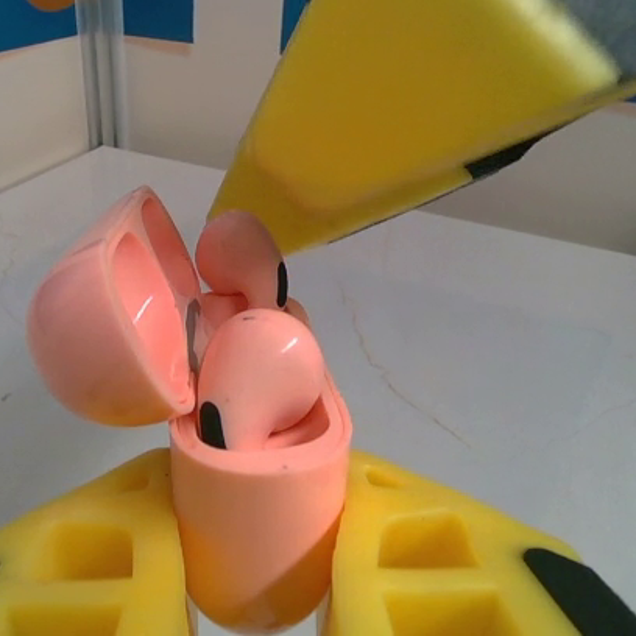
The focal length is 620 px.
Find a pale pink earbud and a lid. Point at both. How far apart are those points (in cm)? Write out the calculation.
Pale pink earbud: at (261, 379), depth ≈ 6.8 cm
Lid: at (113, 309), depth ≈ 6.0 cm
Difference in the image plane ≈ 1.7 cm
Depth difference = 6.8 − 6.0 = 0.8 cm
Total distance = √(difference in the image plane² + depth difference²) = √(1.7² + 0.8²) = 1.9 cm
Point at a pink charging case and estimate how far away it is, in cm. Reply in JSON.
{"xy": [257, 512], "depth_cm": 6.3}
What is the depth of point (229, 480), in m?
0.062
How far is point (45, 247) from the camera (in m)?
0.536
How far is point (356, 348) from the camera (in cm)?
42.7
